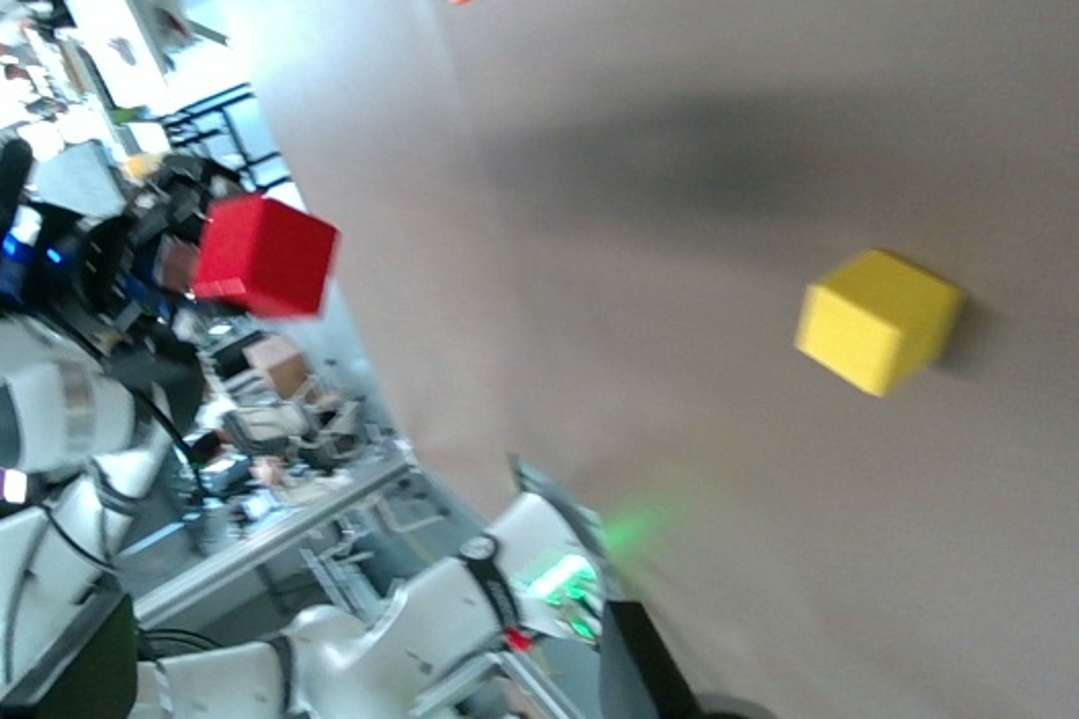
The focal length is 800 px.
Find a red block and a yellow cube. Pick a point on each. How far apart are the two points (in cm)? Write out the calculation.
Red block: pixel (252, 228), depth ≈ 39.1 cm
Yellow cube: pixel (881, 316), depth ≈ 38.7 cm
Difference across the image ≈ 31.2 cm
Depth difference = 39.1 - 38.7 = 0.4 cm
Straight-line distance = sqrt(difference across the image^2 + depth difference^2) = sqrt(31.2^2 + 0.4^2) = 31.2 cm
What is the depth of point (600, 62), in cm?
55.3
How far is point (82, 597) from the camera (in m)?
0.678
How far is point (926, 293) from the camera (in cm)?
39.4
